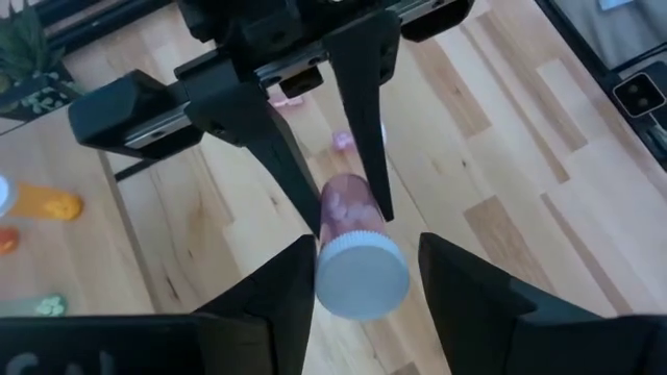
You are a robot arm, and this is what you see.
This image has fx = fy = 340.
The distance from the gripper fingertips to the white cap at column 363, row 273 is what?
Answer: 0.9 in.
